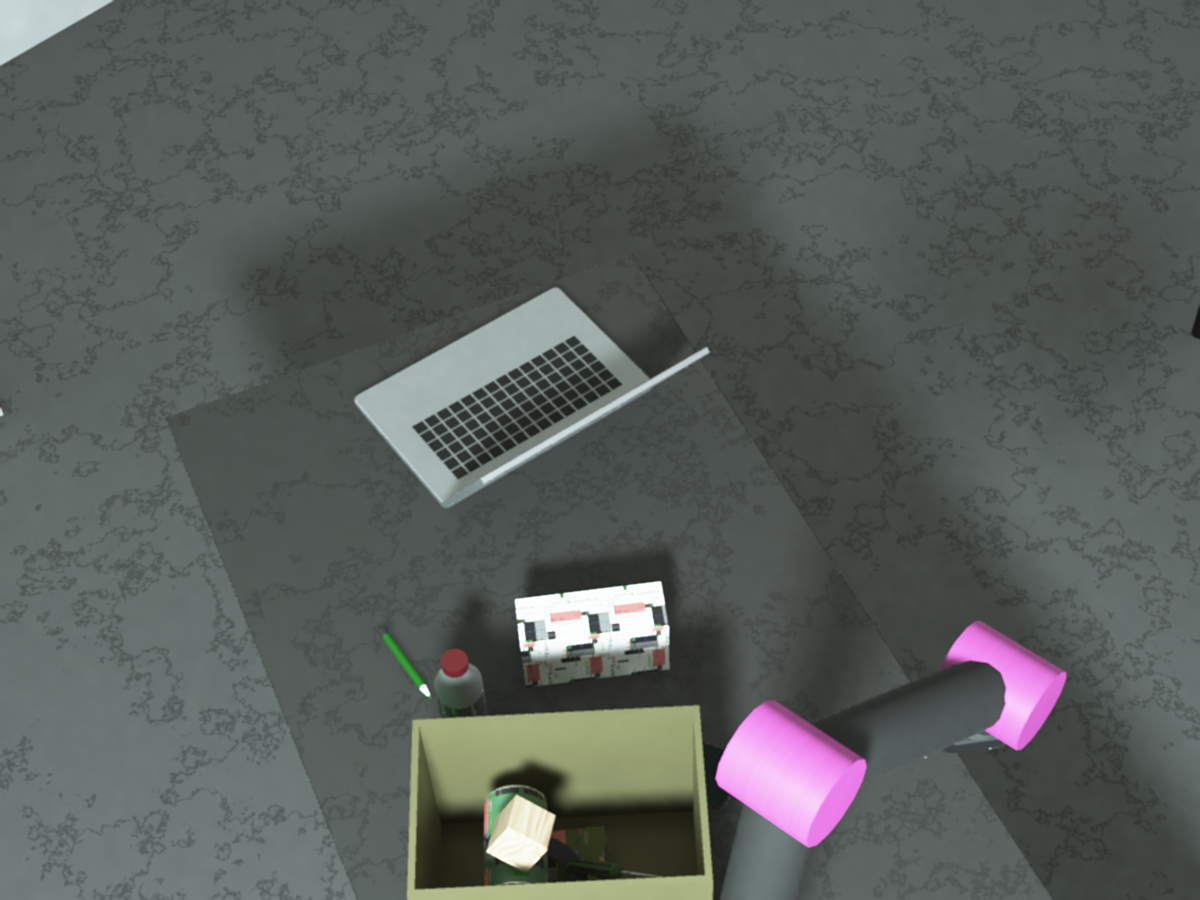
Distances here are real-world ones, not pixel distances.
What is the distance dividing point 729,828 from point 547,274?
1.79 meters

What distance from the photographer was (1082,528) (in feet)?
10.85

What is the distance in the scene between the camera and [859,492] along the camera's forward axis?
11.073 ft

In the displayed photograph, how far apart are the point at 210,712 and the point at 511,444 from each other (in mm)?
947

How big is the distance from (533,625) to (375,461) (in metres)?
0.40

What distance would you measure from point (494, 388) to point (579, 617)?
44.9 cm

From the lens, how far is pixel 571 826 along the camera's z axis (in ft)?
7.06

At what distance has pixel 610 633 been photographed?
2.21m

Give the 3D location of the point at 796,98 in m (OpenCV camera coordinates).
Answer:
(0.415, -0.743, 4.035)

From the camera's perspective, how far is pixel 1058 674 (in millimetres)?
1590

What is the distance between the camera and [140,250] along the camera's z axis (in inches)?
150.71

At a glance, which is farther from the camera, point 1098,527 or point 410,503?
point 1098,527

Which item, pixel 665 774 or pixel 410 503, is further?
pixel 410 503

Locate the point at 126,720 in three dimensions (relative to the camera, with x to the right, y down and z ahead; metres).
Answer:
(-0.779, 0.445, 3.141)

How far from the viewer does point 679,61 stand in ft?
13.53

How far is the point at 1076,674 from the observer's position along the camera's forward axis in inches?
122.98

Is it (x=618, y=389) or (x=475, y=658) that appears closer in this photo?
(x=475, y=658)
